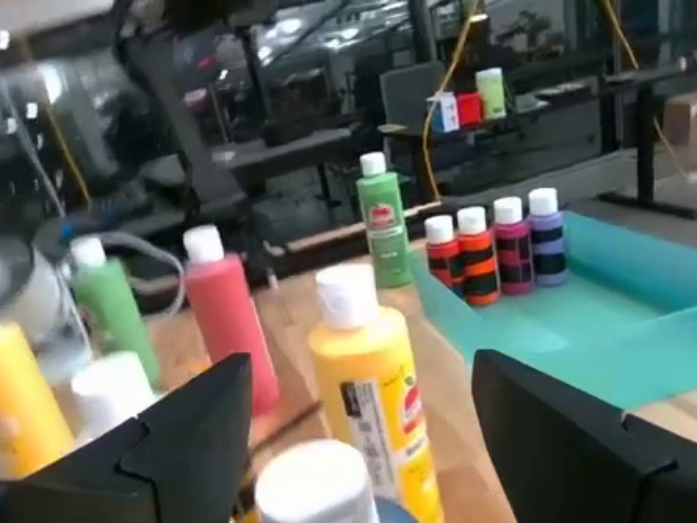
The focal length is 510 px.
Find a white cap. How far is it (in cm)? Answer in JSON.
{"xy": [315, 501], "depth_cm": 12.3}
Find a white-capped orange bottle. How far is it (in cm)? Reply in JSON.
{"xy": [361, 342], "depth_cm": 23.0}
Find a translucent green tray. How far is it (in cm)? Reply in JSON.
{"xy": [611, 313], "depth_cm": 45.8}
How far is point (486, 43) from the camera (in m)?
3.67
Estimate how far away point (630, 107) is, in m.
3.81
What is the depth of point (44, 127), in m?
3.58
